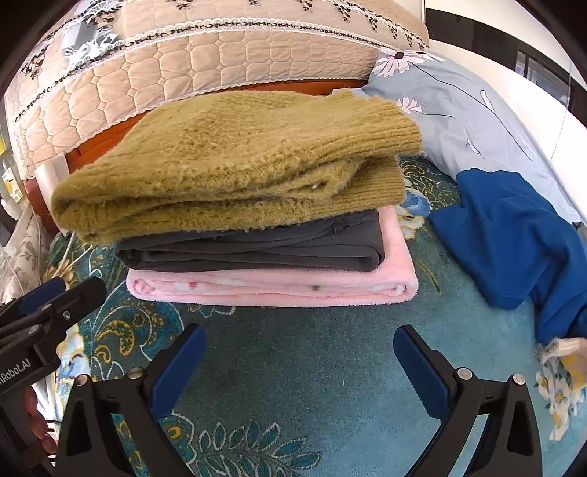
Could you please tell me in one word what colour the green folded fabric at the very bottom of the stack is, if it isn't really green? Pink
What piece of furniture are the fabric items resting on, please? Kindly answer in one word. Bed
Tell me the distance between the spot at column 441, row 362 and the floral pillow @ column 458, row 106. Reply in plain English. I'd say 27.2 inches.
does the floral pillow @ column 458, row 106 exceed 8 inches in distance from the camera Yep.
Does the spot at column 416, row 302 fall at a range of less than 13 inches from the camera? Yep.
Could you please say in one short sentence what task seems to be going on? Clothes or other fabric items are being folded and stacked.
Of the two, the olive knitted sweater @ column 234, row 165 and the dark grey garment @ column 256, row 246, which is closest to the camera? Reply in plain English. The olive knitted sweater is nearer the lens.
